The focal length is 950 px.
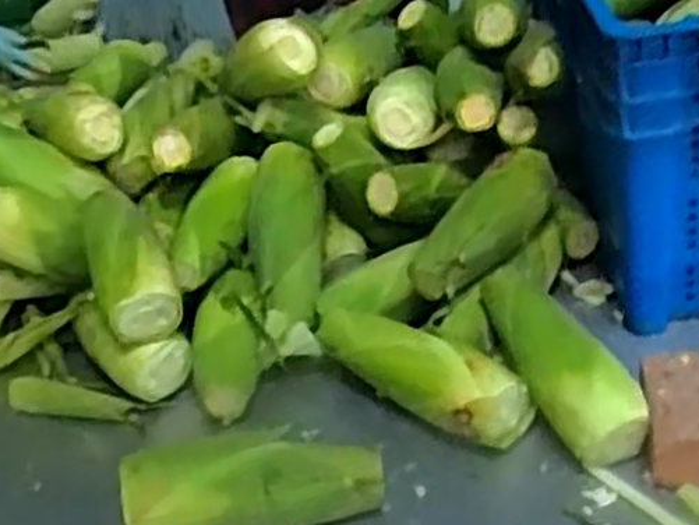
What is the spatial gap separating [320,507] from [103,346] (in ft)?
0.926

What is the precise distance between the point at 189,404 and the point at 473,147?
369mm

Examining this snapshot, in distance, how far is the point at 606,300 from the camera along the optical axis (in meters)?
0.912

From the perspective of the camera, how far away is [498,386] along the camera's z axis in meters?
0.762

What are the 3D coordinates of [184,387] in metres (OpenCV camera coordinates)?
(-0.149, 0.113, 0.863)

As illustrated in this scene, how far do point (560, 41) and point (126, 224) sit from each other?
1.443 ft

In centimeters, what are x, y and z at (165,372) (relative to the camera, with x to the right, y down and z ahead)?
(-16.8, 10.0, 87.0)

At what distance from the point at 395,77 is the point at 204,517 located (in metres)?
0.509

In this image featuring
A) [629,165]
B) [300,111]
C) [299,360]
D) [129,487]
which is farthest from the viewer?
[300,111]

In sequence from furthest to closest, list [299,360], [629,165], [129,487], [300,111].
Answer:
[300,111] → [299,360] → [629,165] → [129,487]

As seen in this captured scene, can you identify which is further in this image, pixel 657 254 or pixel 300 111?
pixel 300 111

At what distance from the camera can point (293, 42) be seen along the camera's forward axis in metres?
0.946

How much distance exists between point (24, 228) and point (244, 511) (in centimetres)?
36.4

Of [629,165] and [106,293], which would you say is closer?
[629,165]

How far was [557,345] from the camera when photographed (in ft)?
2.420

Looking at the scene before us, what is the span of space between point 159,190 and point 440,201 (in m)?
0.296

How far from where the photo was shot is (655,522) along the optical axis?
0.694 m

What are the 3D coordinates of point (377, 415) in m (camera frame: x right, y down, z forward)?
(0.024, 0.129, 0.799)

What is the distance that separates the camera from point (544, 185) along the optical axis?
36.46 inches

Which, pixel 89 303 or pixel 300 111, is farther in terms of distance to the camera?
pixel 300 111

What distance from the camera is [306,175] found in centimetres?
94.9

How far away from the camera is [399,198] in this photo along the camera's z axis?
91.6cm

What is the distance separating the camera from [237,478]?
0.686 metres
